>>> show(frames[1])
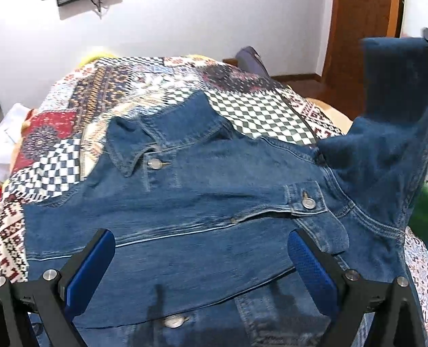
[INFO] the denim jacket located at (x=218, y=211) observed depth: 25 centimeters.
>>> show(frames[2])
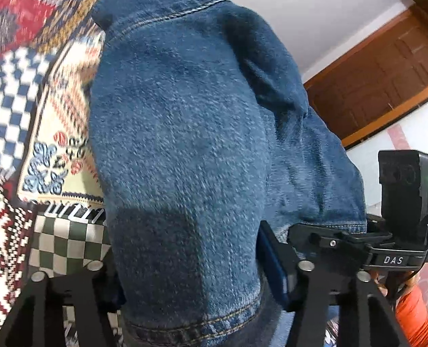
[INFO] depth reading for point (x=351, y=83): 154 centimeters.
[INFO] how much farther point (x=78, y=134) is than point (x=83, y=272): 8 centimeters.
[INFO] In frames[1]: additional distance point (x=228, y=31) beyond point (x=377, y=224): 114 centimeters.
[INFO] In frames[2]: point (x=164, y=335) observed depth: 6 centimeters.
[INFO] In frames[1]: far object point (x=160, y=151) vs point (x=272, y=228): Point (x=160, y=151).
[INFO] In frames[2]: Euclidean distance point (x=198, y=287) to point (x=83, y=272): 5 centimeters.
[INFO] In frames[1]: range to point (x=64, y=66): 101 centimeters.
